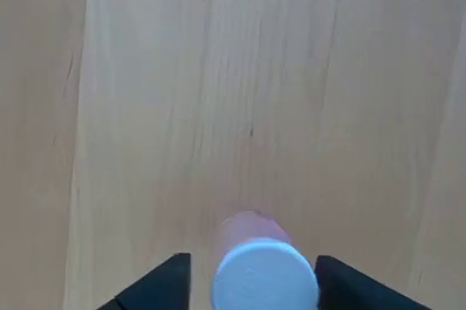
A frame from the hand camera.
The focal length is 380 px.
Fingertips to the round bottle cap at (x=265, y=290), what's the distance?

0.015 metres

